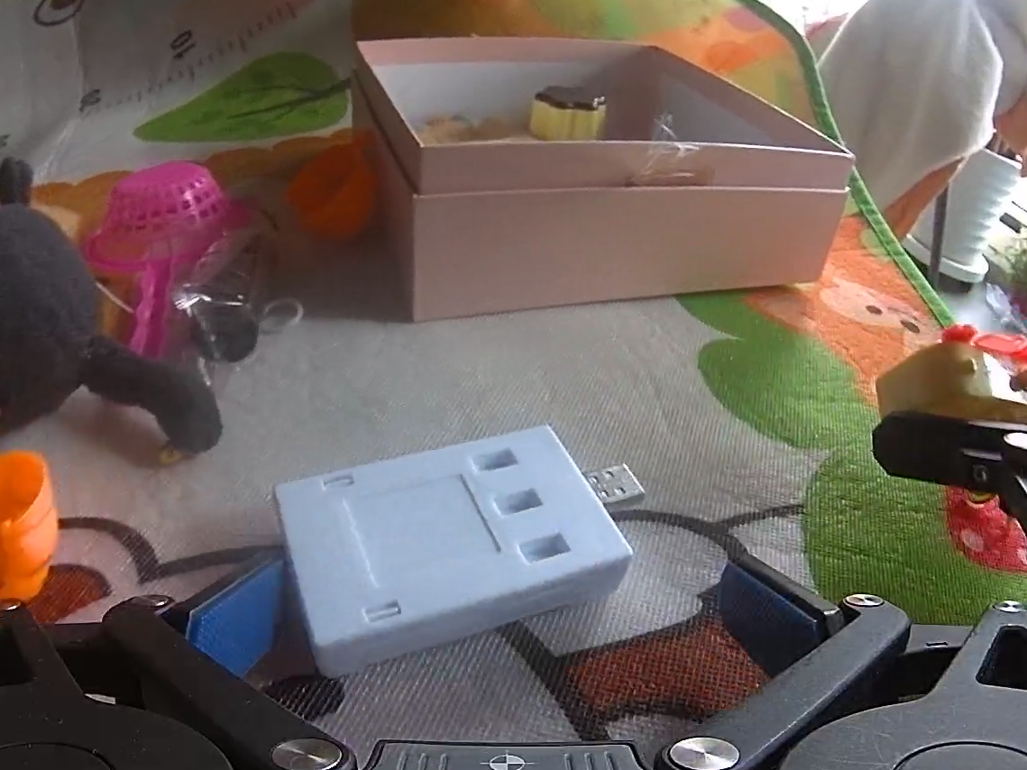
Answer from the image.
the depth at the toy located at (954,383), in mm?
Close to 159 mm.
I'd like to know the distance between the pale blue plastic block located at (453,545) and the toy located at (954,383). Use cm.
14 cm or so.
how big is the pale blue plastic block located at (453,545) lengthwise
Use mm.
That's around 70 mm.
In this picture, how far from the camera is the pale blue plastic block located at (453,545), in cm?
Estimated at 14 cm.
